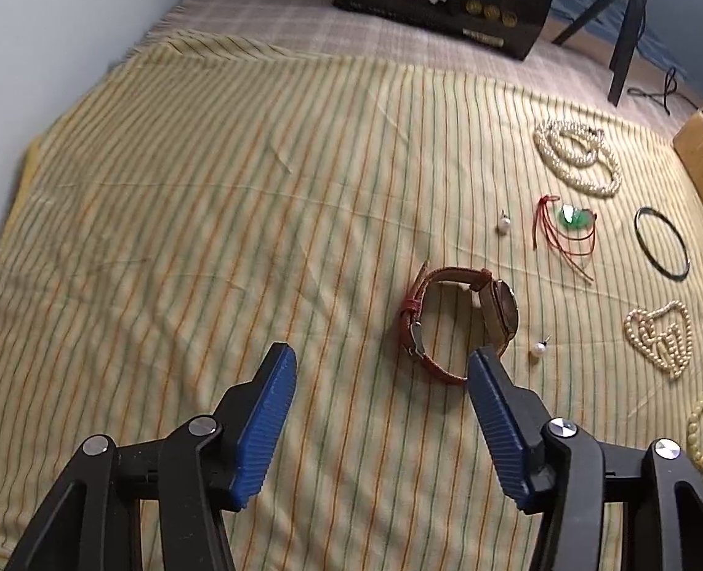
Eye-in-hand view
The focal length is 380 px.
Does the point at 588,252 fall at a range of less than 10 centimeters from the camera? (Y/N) N
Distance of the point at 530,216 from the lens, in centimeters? Depth: 23.3 centimeters.
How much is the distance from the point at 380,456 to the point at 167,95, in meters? Somewhere around 0.288 meters.
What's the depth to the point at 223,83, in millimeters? Maybe 256 millimeters.
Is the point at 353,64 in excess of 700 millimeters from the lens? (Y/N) N
